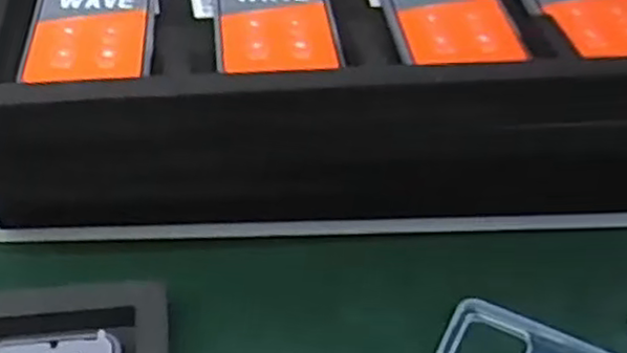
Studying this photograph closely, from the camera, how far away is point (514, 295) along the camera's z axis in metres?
0.497

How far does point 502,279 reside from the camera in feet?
1.647

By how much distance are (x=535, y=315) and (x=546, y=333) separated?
0.59 inches

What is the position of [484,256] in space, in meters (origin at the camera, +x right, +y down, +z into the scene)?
(0.115, 0.055, 0.514)

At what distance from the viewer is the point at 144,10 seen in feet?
1.578

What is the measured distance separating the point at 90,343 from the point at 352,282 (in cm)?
18.0

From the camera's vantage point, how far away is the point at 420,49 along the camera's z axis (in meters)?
0.466

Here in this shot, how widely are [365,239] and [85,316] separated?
20.2 cm

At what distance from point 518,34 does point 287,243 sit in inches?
7.95

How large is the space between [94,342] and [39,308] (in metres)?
0.044

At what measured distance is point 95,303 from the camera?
43.7 cm

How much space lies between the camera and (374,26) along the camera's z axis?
1.594 feet

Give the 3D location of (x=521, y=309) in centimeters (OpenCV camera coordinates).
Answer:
(13.4, 8.7, 49.3)

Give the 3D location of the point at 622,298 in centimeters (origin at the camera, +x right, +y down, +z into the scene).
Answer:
(20.1, 8.1, 50.6)

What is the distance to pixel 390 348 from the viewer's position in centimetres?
46.9

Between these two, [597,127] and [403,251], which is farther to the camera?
[403,251]

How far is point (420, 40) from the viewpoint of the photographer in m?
0.474

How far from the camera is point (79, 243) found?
503 mm

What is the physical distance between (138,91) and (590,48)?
27.8cm
